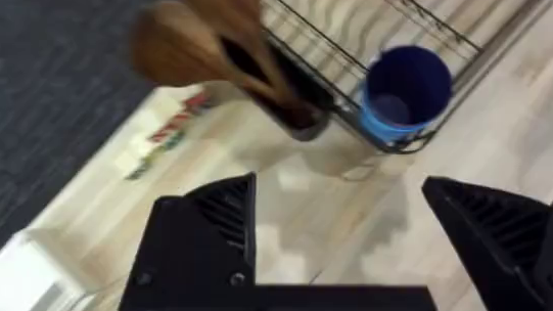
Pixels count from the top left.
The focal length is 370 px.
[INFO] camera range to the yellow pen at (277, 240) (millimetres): No yellow pen in this image.
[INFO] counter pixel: (341, 185)
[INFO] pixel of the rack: (341, 38)
